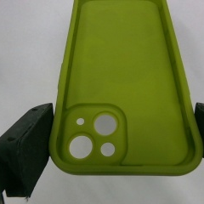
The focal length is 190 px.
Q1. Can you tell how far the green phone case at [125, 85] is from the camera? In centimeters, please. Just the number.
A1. 11.2

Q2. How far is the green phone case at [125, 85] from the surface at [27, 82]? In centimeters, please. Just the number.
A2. 13.7

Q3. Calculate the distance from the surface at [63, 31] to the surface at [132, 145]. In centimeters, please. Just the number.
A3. 17.8

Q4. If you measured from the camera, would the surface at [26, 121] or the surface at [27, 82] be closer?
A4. surface at [26, 121]

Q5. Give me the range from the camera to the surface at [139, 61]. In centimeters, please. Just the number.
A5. 12.8

